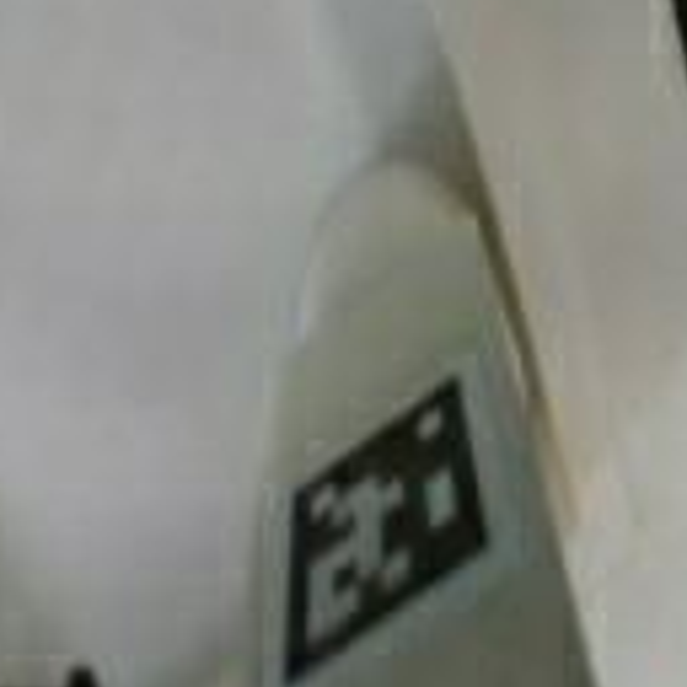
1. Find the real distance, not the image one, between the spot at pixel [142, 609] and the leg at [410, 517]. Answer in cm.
around 8.3 cm
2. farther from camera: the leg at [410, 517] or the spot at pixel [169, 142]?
the spot at pixel [169, 142]
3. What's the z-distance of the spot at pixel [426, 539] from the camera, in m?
around 0.080 m
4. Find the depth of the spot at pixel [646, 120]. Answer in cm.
around 11.0 cm
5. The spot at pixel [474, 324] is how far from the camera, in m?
around 0.098 m
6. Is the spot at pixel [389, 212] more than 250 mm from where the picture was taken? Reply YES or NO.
NO
